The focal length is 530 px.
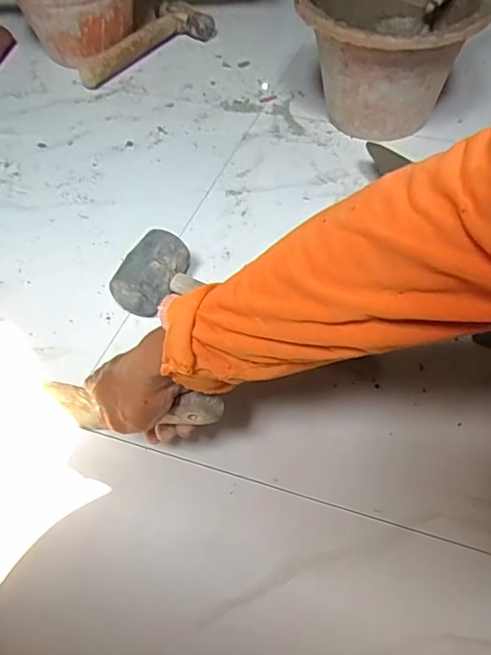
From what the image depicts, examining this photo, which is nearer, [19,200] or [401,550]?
[401,550]

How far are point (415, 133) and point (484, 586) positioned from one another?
0.664 meters

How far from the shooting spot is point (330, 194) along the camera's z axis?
2.436 ft

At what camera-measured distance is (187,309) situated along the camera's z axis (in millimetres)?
334

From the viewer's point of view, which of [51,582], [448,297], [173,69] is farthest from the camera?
[173,69]

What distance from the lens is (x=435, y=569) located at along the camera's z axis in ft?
1.324

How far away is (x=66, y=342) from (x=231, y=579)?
0.323 meters

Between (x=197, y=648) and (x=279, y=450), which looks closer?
(x=197, y=648)

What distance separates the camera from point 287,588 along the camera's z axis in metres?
0.405

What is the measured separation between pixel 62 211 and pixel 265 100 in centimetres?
39.1

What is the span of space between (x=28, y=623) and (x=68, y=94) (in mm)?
881

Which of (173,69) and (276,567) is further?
(173,69)

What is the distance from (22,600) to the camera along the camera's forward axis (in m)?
0.412

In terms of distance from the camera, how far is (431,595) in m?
0.391

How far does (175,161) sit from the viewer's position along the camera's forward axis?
828 millimetres

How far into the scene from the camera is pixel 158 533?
0.444 meters

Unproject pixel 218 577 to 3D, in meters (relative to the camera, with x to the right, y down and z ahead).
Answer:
(-0.023, 0.207, 0.415)

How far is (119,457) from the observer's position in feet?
1.618

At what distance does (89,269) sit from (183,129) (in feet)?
1.079

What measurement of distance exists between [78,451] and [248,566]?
0.649 ft

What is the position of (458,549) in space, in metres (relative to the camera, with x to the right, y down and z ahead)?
(0.178, 0.186, 0.413)

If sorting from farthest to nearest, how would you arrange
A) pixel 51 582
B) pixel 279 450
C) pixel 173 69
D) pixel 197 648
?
pixel 173 69 > pixel 279 450 > pixel 51 582 > pixel 197 648

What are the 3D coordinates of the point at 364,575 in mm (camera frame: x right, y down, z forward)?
(97, 203, 406)
